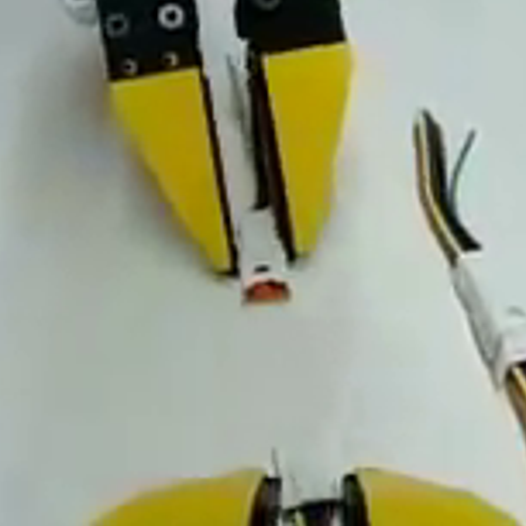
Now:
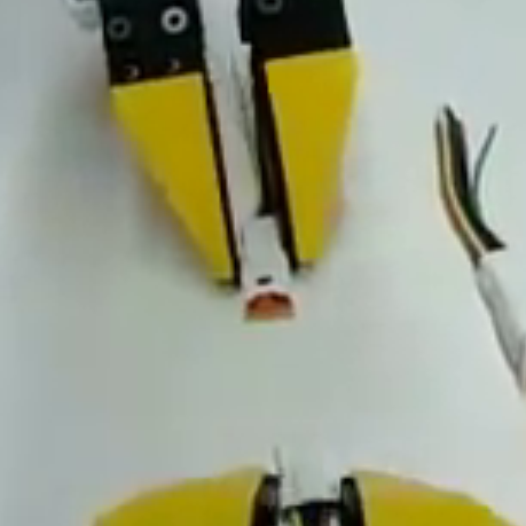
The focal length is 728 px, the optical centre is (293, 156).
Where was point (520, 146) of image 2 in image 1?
[498, 151]
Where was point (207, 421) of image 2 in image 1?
[185, 415]
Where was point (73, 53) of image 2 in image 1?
[70, 48]
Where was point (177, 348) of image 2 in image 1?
[155, 344]
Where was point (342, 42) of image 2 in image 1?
[337, 37]
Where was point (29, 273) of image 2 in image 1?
[9, 267]
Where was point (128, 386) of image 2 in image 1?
[106, 380]
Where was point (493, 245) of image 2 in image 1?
[469, 246]
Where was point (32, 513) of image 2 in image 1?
[9, 505]
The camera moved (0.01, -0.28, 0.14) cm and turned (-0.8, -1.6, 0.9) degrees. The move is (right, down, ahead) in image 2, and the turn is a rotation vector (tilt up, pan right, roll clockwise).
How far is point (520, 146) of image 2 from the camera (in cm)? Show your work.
In image 1: (498, 151)
Lens distortion: too large to triangulate
Estimated depth ≈ 21.0 cm
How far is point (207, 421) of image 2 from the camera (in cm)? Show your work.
In image 1: (185, 415)
Lens distortion: too large to triangulate
Estimated depth ≈ 13.9 cm
